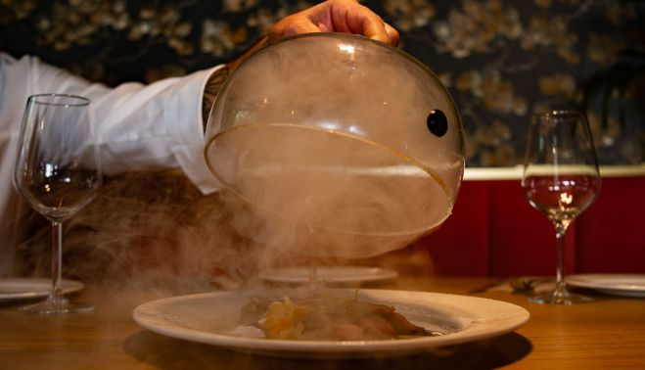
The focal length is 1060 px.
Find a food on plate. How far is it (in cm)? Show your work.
Location: (326, 319)
Endpoints: (242, 313), (432, 333)
Size in pixels = √((432 − 242)² + (333 − 313)²) = 191 px
Real size ≈ 14.2 cm
Depth = focal length × real size ÷ size in pixels = 1060 × 14.2 ÷ 191 = 78.8 cm
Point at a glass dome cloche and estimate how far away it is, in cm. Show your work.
Location: (338, 145)
Endpoints: (210, 114), (461, 176)
Size in pixels = √((461 − 210)² + (176 − 114)²) = 259 px
Real size ≈ 20.0 cm
Depth = focal length × real size ÷ size in pixels = 1060 × 20.0 ÷ 259 = 81.9 cm
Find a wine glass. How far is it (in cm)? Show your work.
Location: (57, 174)
Endpoints: (57, 94), (57, 311)
Size in pixels = 311 − 94 = 217 px
Real size ≈ 21.5 cm
Depth = focal length × real size ÷ size in pixels = 1060 × 21.5 ÷ 217 = 105.0 cm
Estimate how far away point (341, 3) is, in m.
0.988
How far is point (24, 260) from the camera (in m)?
1.549
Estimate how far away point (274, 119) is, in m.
0.783
